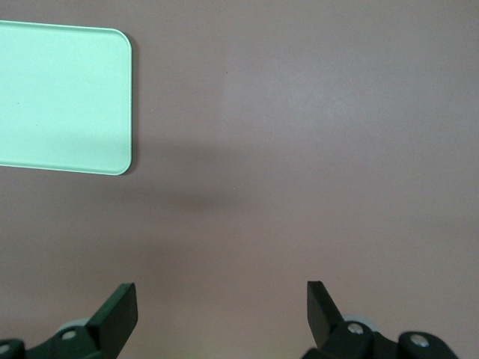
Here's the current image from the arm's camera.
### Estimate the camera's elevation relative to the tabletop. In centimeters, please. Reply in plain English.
The lens's height over the tabletop is 55.1 centimetres.

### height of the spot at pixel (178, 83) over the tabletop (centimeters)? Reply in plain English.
Relative to the tabletop, the height of the spot at pixel (178, 83) is 0.0 centimetres.

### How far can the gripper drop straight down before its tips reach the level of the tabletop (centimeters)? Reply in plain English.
The tool tip's height over the tabletop is 40.3 centimetres.

